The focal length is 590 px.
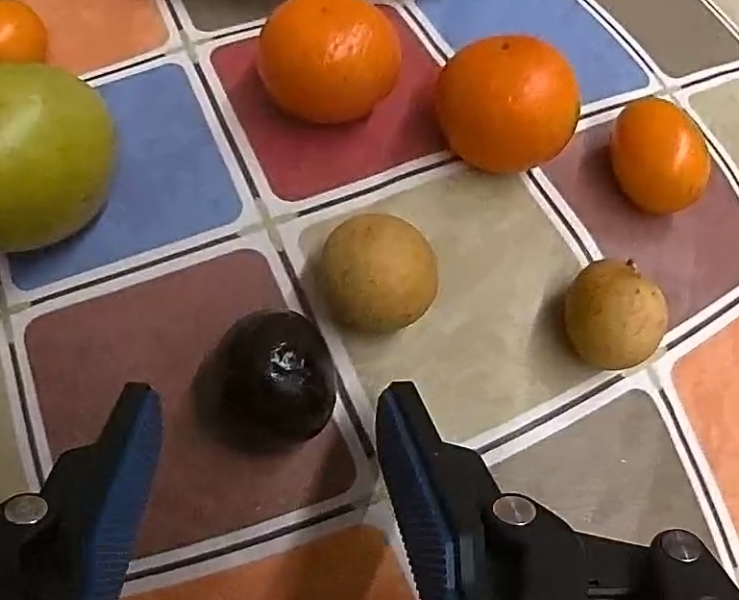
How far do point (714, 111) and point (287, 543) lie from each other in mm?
202

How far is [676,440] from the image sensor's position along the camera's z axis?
5.51 inches

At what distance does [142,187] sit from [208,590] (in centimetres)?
10.8

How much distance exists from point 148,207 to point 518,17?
0.481 ft

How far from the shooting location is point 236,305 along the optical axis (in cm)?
14.5

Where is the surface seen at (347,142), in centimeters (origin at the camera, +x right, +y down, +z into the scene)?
(-0.6, -4.5, 16.6)

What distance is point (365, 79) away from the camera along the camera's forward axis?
0.147 meters

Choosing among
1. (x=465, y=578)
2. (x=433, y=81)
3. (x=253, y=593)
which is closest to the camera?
(x=465, y=578)

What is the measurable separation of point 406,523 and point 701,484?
0.299 feet

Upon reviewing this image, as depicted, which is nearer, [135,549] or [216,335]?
[135,549]

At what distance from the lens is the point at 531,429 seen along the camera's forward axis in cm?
13.9

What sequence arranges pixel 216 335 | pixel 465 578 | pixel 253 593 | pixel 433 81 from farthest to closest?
1. pixel 433 81
2. pixel 216 335
3. pixel 253 593
4. pixel 465 578

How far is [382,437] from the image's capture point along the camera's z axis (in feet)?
0.388

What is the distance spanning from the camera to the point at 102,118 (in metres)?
0.129

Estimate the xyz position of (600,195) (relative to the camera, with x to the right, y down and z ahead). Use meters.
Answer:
(0.070, -0.029, 0.166)

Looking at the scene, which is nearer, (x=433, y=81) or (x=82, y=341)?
(x=82, y=341)

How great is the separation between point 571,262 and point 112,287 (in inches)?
4.84

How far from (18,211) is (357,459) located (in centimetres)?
9.7

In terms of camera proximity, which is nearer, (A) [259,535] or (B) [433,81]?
(A) [259,535]

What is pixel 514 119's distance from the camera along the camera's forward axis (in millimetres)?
141

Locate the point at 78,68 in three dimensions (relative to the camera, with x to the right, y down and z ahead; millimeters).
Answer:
(-97, -78, 171)

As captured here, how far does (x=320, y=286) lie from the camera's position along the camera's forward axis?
0.148 meters

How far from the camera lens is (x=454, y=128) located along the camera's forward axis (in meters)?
0.151
